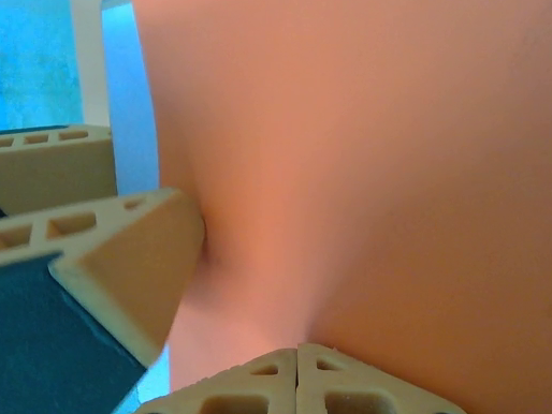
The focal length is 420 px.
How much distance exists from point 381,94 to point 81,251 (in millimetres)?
63

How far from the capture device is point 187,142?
11.2 cm

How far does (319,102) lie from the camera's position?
7.7 cm

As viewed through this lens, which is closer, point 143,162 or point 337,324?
point 337,324

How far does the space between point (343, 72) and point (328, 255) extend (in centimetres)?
3.5

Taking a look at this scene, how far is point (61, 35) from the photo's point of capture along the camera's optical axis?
34.8 cm

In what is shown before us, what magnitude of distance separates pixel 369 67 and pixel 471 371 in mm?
53

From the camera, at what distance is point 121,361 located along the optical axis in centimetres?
9.4

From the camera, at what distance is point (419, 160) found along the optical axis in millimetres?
66

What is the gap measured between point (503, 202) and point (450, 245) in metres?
0.011

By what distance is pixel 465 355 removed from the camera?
0.067 meters

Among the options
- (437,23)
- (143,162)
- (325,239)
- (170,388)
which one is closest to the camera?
(437,23)

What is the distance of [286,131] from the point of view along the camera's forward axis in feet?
0.278

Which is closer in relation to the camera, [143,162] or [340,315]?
[340,315]

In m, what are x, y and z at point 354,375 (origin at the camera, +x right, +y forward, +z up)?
(0.014, 0.075, -0.030)

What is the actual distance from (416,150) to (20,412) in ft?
0.305

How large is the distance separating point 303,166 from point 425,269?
30mm

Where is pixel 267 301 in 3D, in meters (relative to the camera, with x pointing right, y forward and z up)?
(-0.002, 0.101, -0.023)

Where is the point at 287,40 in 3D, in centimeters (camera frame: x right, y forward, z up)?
(0.2, 8.0, 3.1)

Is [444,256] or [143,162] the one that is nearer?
[444,256]

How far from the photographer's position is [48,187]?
0.498ft

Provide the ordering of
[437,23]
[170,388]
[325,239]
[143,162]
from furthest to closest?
[170,388]
[143,162]
[325,239]
[437,23]

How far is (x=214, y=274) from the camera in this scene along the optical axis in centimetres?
11.6
